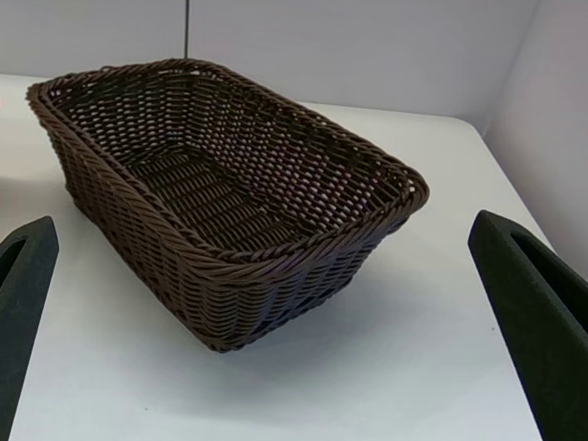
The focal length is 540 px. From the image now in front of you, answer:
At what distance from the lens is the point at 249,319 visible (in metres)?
0.34

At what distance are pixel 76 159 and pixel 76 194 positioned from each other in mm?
69

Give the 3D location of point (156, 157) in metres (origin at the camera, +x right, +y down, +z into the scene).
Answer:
(-0.139, -0.064, 0.539)

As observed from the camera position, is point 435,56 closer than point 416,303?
No

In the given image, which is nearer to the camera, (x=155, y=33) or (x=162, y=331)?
(x=162, y=331)

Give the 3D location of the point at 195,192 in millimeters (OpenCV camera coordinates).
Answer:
(-92, -26, 502)

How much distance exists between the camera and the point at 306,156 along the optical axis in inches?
18.69

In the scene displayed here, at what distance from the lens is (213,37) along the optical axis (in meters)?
0.69

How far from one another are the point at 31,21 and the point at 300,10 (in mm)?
338

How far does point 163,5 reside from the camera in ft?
2.15

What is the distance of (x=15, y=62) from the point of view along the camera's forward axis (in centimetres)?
66.6

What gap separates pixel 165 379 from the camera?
34.4cm

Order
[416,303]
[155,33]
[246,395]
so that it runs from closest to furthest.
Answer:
[246,395]
[416,303]
[155,33]

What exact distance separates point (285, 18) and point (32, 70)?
13.29 inches

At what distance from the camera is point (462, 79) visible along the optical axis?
755mm

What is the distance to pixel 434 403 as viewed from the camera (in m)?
0.38

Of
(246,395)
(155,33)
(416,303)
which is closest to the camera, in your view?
(246,395)

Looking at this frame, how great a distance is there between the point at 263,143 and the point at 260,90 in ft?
0.16

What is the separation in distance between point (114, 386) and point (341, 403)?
5.94 inches

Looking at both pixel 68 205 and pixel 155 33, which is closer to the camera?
pixel 68 205

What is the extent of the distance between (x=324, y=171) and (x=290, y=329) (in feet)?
0.45

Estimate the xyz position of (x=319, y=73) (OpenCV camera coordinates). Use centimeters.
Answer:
(3.0, -18.8, 72.8)

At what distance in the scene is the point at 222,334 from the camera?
1.150 ft
